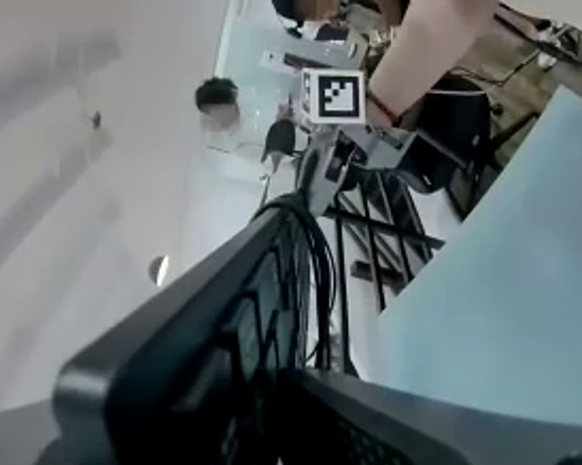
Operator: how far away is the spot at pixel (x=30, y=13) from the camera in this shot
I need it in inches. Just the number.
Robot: 83.1
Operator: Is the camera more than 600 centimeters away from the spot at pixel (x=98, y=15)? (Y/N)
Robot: N
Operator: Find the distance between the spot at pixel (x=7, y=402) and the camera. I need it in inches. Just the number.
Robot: 121.7
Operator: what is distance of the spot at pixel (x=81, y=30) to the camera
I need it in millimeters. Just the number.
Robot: 3005
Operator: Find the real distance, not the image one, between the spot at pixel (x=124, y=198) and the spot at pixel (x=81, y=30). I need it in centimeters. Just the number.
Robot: 349.2
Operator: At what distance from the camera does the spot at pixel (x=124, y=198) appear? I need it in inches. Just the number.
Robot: 231.2
